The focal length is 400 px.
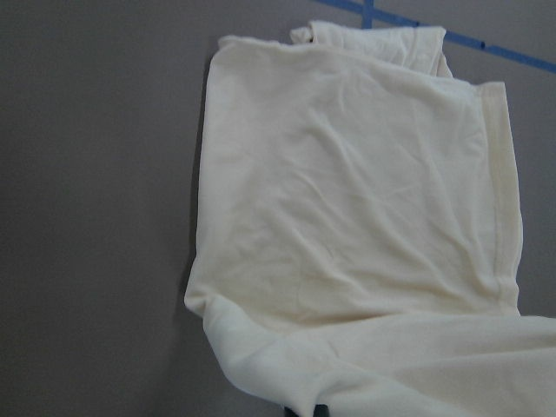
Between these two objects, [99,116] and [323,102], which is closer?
[99,116]

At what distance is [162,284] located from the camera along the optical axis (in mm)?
301

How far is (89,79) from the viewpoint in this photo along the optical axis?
30.1 centimetres

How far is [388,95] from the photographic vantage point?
35.8 centimetres

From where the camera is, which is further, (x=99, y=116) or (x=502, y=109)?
(x=502, y=109)

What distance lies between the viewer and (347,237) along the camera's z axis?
1.114 ft

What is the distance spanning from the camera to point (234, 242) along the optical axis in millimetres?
312

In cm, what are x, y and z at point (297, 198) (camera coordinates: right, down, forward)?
(1.6, -1.0, 33.1)

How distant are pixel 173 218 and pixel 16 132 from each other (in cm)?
12.4

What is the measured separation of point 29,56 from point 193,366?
0.26 metres

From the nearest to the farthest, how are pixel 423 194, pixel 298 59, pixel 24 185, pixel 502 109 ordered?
pixel 24 185 < pixel 298 59 < pixel 423 194 < pixel 502 109

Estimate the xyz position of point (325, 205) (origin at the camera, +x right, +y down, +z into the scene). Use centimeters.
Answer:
(3.9, -0.5, 33.6)

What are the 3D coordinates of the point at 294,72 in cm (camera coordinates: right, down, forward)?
(1.3, -11.5, 33.5)

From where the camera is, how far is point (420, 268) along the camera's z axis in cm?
35.7

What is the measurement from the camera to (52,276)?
28.3cm

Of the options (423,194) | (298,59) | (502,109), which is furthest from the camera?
(502,109)

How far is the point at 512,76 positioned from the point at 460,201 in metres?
0.15

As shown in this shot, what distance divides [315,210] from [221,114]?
10.8 centimetres

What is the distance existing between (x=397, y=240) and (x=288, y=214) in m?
0.10

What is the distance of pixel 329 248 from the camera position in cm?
33.5

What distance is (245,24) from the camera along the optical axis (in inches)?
13.21

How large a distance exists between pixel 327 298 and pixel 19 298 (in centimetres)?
22.5
